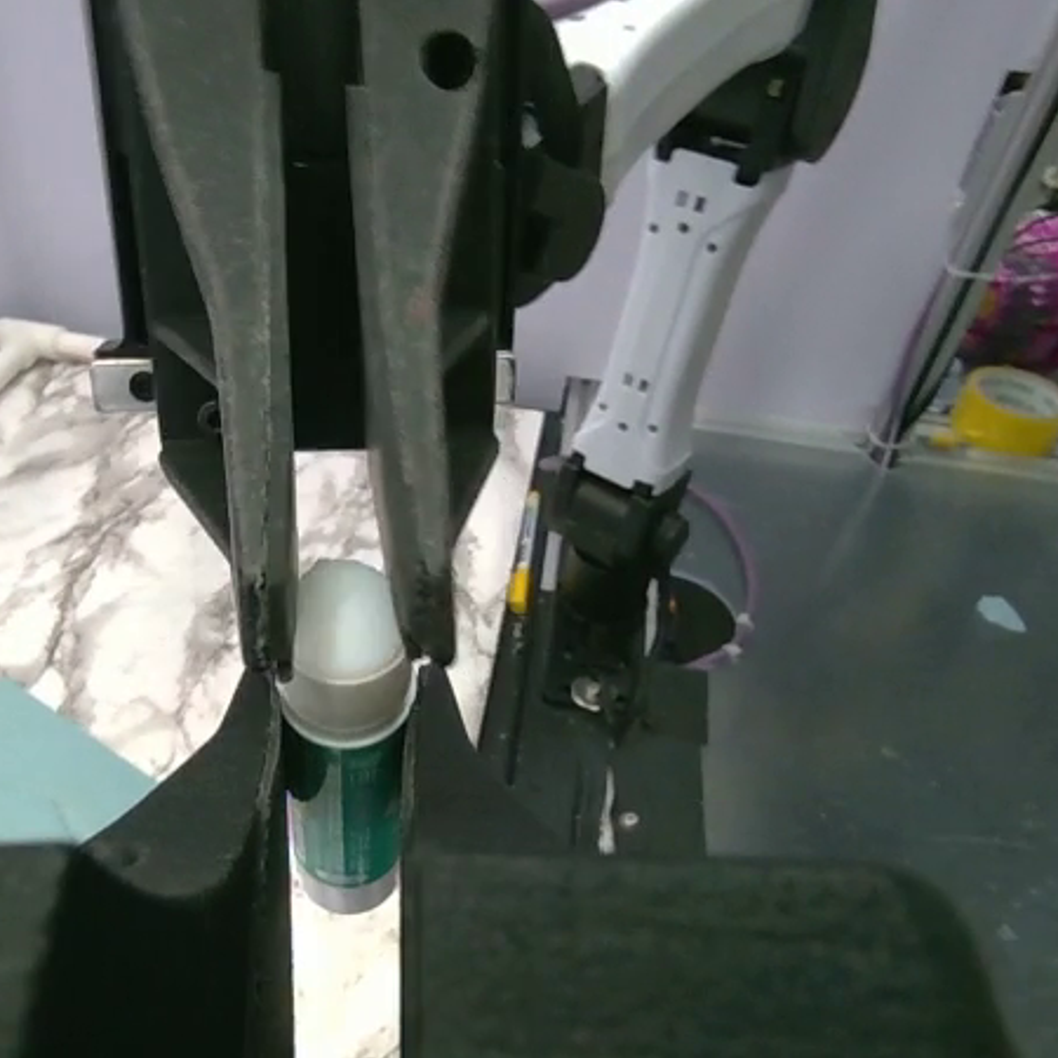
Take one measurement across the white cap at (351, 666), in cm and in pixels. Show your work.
Physical span: about 2.3 cm
Opposite edges: (337, 745), (369, 567)
Apparent span = sqrt((369 - 337)^2 + (745 - 567)^2) = 181 px
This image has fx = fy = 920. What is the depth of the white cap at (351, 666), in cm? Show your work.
Distance from the camera = focal length * physical span / apparent span = 920 * 2.3 / 181 = 11.7 cm
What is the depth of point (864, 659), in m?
0.676
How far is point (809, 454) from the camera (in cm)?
85.6
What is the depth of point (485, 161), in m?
0.146
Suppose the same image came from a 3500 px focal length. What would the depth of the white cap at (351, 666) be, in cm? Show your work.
Distance from the camera = focal length * physical span / apparent span = 3500 * 2.3 / 181 = 44.5 cm
